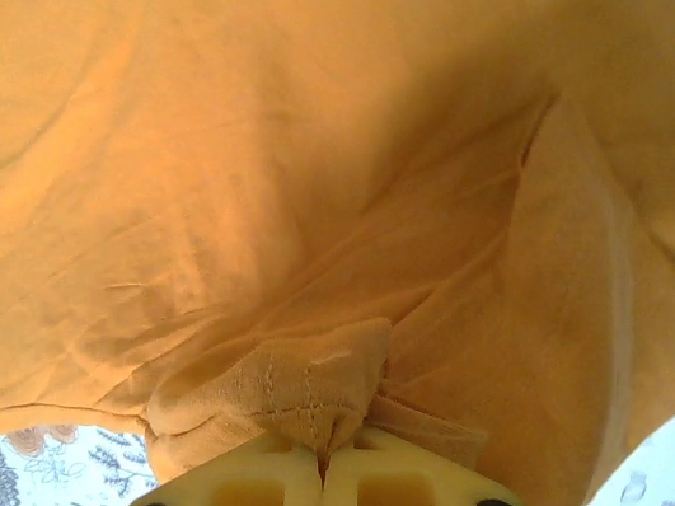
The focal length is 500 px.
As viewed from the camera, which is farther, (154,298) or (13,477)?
(13,477)

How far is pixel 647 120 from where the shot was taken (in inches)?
5.74

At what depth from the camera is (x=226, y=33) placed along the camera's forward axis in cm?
19.1

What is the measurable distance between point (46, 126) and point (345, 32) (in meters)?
0.16

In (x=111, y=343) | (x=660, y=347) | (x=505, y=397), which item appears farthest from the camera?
(x=111, y=343)

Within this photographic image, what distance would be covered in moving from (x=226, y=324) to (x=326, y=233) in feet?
0.19

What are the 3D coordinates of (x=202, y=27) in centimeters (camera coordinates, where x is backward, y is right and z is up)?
(-19.5, -5.4, 9.0)

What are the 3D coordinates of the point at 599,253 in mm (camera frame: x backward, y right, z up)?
(-132, 68, 0)

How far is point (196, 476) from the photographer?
70mm

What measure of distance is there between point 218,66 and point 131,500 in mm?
241

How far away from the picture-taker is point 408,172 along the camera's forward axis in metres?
0.17

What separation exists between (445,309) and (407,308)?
1.6 centimetres

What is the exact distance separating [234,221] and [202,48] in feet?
0.23

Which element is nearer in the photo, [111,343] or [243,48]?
[243,48]

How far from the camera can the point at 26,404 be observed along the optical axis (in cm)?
25.5

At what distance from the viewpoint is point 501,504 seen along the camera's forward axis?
6.3 centimetres

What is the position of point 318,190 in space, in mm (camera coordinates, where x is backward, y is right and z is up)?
(-186, -7, 23)

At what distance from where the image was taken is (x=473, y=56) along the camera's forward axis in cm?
15.9

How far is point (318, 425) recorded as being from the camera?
0.08m

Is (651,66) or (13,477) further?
(13,477)

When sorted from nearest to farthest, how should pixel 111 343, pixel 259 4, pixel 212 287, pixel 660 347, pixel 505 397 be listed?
pixel 505 397 < pixel 660 347 < pixel 259 4 < pixel 212 287 < pixel 111 343

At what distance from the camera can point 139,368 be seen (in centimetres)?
22.4
